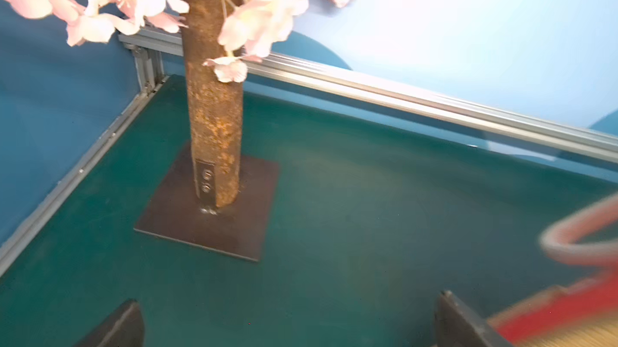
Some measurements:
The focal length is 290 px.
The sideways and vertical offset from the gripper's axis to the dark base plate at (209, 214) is 9 cm to the left and 15 cm down.
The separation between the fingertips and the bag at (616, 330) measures 17 cm.
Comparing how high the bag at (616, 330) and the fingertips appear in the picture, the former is lower.
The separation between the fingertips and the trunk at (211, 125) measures 18 cm.
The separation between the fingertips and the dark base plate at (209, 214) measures 27 cm.
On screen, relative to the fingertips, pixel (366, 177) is higher.
